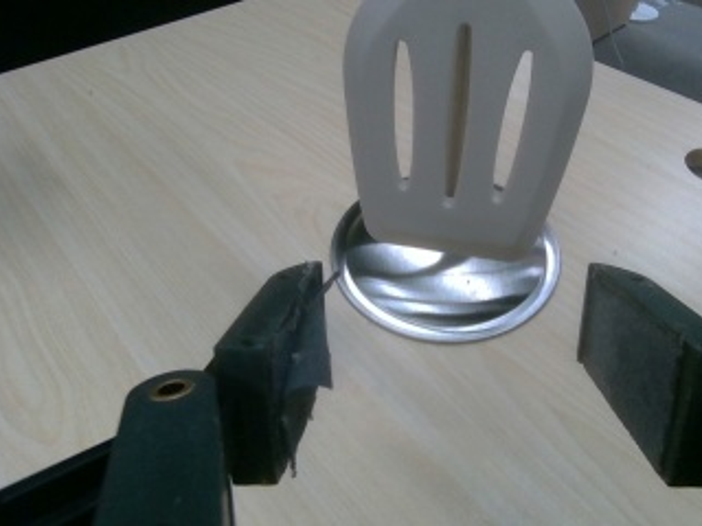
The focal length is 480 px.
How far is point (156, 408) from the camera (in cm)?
6.0
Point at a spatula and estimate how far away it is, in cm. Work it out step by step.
Position in the image: (444, 211)
Edges: (349, 129), (578, 129)
Span in pixels = 578 - 349 = 229 px
Actual span ≈ 7.5 cm
Depth = focal length * actual span / span in pixels = 480 * 7.5 / 229 = 15.7 cm
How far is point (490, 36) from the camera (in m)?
0.140
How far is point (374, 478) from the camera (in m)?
0.222
